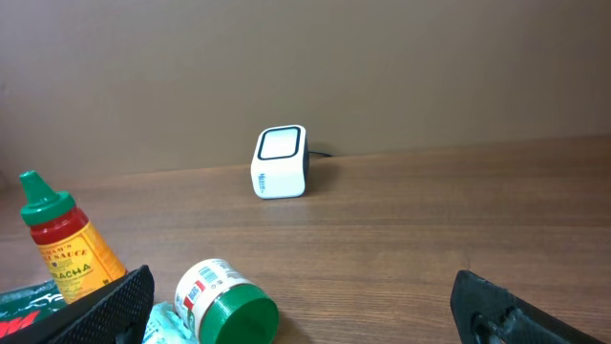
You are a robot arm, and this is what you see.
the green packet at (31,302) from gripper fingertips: 0.436 meters.
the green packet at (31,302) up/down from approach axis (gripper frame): 0.221 meters down.
